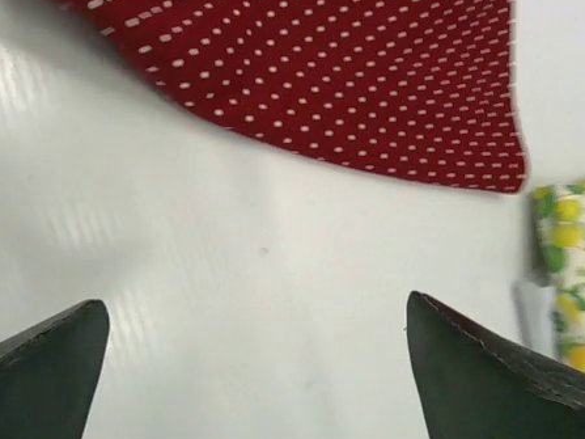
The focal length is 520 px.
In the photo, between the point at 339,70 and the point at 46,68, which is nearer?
the point at 46,68

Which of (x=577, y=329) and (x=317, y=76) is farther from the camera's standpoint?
(x=577, y=329)

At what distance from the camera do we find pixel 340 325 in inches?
13.12

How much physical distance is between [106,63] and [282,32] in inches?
4.10

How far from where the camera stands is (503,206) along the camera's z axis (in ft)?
1.39

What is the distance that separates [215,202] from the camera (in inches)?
11.21

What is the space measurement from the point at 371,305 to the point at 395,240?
0.05 m

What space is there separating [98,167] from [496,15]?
1.062 feet

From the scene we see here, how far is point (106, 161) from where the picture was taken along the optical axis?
25.3 cm

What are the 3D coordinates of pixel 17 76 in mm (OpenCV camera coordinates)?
(-125, -65, 231)

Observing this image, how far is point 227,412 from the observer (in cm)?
28.8

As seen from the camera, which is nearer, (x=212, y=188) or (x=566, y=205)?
(x=212, y=188)

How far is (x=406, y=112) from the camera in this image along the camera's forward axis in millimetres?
355

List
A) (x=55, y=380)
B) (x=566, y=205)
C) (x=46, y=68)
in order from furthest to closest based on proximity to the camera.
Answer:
(x=566, y=205), (x=46, y=68), (x=55, y=380)

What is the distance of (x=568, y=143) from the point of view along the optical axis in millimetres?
477

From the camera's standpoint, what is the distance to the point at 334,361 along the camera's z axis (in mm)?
330

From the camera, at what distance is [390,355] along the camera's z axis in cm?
35.7

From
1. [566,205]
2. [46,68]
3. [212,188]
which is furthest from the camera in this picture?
[566,205]

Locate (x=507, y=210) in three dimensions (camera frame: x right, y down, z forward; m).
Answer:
(0.175, -0.007, 0.428)

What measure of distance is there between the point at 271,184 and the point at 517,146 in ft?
0.73

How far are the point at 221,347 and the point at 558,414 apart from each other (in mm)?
234

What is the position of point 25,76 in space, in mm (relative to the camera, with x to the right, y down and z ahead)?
(-122, -65, 233)

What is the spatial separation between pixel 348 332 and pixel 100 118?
0.652 feet
